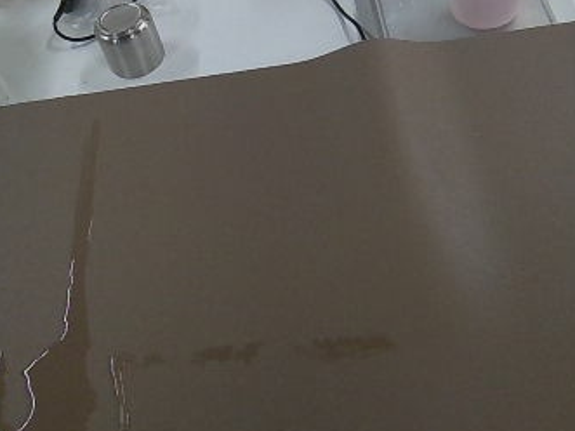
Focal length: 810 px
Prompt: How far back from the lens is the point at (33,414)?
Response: Looking through the camera, the point at (33,414) is about 475 millimeters away.

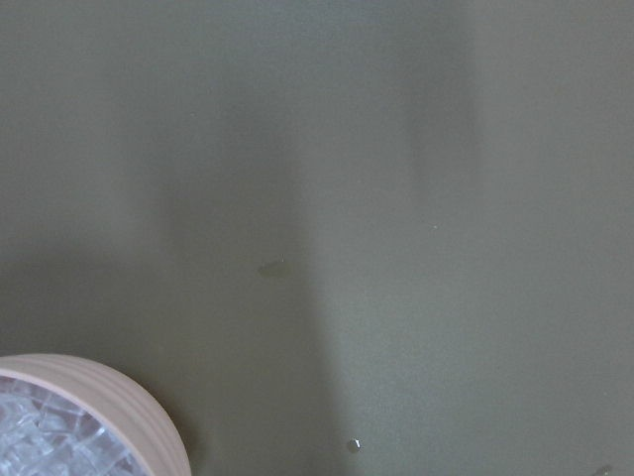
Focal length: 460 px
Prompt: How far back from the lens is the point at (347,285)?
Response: Looking through the camera, the point at (347,285) is about 312 millimeters away.

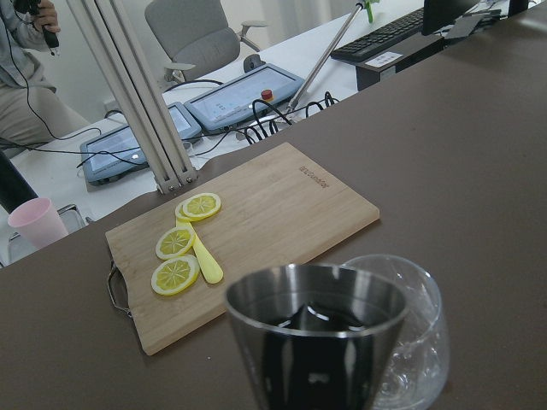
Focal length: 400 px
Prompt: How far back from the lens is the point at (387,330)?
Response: Looking through the camera, the point at (387,330) is about 171 millimeters away.

